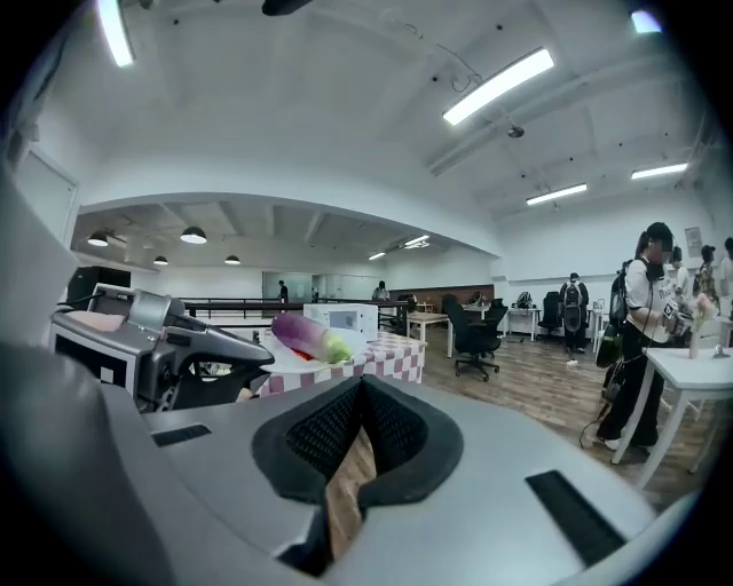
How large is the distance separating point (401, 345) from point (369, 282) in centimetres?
558.2

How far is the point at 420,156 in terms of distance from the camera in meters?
2.610

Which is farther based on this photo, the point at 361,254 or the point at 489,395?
the point at 361,254

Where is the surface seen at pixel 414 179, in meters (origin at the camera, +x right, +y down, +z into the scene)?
(0.909, -1.951, 2.654)

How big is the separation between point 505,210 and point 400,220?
11.911 ft

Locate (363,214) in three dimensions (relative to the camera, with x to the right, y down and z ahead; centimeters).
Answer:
(2.2, -102.4, 221.7)

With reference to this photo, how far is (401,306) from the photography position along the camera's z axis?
2377mm

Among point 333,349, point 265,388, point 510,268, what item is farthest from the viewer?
point 510,268

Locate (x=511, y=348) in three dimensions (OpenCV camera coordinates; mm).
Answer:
(2951, 1148, 2702)

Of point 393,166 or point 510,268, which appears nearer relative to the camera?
point 393,166

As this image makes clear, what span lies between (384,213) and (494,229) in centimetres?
377.2

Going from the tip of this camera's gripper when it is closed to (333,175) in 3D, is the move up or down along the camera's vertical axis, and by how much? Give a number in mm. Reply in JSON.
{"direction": "up", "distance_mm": 1561}

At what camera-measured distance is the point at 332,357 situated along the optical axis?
173 millimetres

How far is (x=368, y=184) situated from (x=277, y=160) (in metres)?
1.243

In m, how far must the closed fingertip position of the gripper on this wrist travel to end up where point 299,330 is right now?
0.125

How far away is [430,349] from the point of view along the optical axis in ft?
10.641

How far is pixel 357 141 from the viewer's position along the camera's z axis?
7.153 ft

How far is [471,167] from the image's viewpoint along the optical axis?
253.8 cm

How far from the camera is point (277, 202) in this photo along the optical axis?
1791mm

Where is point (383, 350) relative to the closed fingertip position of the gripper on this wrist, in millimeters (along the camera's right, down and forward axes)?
(133, 309, 894)

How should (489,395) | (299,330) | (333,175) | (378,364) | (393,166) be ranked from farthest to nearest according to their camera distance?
(393,166) > (333,175) > (489,395) > (378,364) > (299,330)

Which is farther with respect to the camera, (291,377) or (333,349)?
(291,377)

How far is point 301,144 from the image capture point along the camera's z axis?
1821 mm

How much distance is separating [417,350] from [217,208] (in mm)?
5913

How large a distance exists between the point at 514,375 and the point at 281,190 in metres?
3.735

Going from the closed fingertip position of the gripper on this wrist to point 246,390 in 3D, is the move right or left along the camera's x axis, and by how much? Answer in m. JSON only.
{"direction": "left", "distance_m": 0.115}

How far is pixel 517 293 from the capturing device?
3726 millimetres
